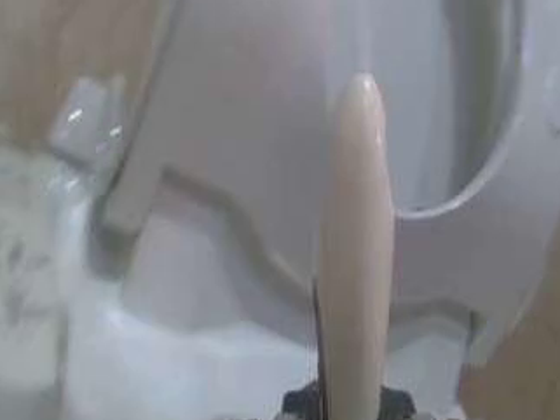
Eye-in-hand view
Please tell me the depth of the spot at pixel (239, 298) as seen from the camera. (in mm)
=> Around 450 millimetres
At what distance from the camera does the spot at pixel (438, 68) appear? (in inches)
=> Around 20.9 inches
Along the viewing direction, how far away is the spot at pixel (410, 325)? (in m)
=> Around 0.533 metres
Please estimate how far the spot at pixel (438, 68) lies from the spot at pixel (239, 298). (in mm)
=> Around 252 millimetres
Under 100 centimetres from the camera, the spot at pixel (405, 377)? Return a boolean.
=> True
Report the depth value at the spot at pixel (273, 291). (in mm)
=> Around 465 millimetres
